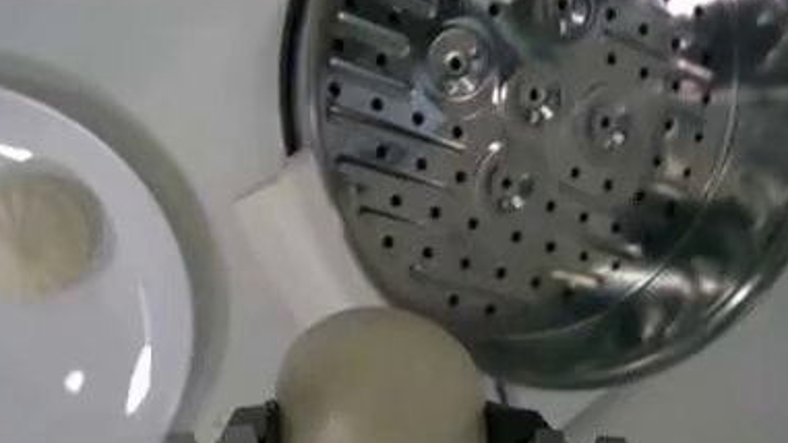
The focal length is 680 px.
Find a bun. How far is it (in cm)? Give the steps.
Position in the image: (379, 392)
Endpoints: (276, 393), (487, 393)
Apparent size = 487 - 276 = 211 px
True size ~ 7.1 cm
Depth = focal length * true size / apparent size = 680 * 7.1 / 211 = 22.9 cm
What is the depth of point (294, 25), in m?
0.331
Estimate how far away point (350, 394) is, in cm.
21.4
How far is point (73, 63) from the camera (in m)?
0.455
